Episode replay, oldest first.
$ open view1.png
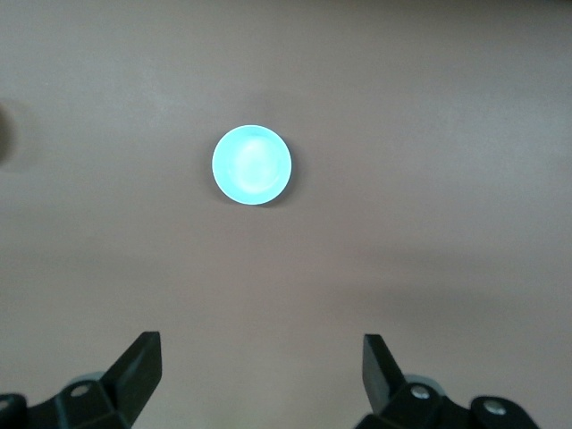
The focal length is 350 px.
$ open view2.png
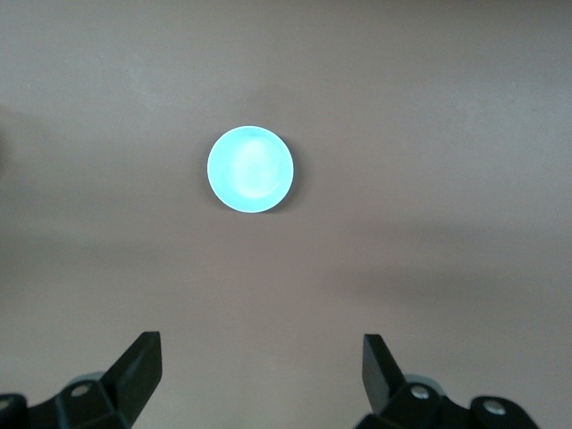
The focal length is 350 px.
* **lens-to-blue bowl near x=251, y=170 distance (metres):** 0.518
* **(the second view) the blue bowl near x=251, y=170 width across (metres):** 0.124
